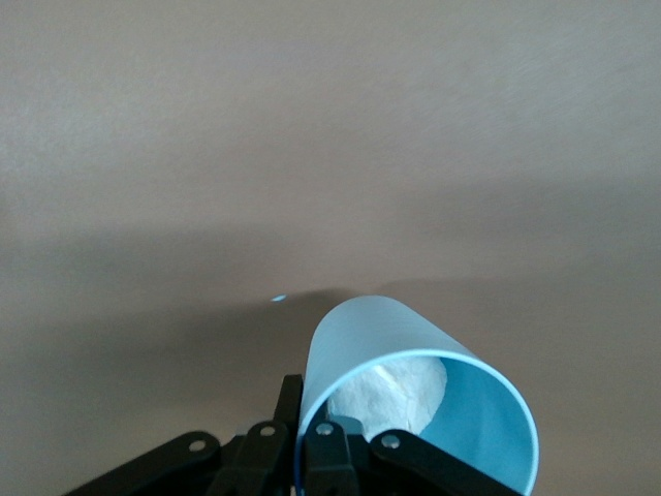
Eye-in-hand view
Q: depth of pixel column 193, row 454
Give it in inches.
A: 4.1 in
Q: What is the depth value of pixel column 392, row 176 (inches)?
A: 8.7 in
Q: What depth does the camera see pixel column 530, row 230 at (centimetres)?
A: 22.9 cm
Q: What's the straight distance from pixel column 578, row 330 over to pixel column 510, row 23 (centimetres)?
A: 18.0 cm
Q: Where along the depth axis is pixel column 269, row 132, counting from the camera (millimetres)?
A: 215 mm
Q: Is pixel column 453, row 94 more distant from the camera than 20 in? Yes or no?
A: no
